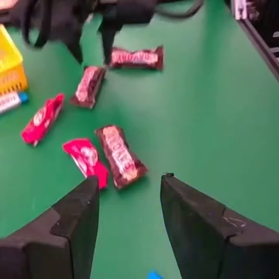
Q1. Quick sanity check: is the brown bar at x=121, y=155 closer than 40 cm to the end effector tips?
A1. yes

